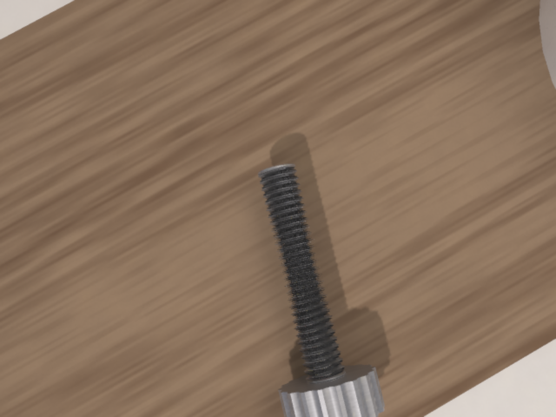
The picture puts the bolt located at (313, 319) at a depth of 23.7 centimeters.
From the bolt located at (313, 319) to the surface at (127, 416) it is 9.0 centimeters.
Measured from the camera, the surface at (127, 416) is 25.7 centimeters away.
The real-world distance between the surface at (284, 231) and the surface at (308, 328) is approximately 3.8 centimeters.
